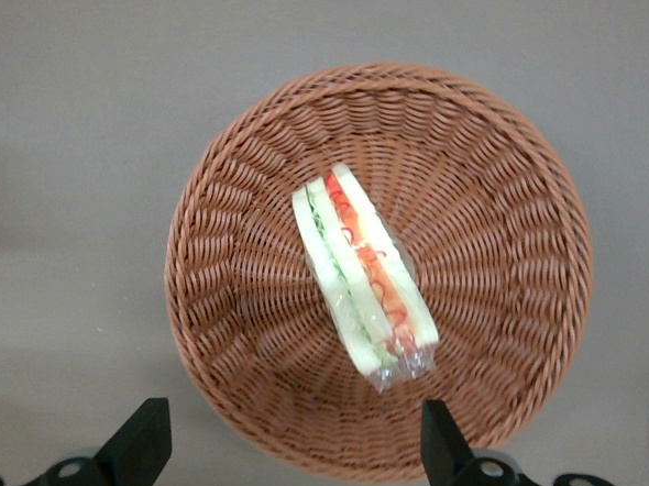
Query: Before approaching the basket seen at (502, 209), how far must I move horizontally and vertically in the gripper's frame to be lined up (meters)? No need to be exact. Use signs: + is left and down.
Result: (-0.14, -0.07)
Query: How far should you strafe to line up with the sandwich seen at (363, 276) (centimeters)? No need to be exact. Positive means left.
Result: -3
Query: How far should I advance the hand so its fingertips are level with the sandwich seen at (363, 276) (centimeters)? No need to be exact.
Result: 9
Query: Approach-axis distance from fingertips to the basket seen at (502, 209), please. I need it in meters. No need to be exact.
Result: 0.17
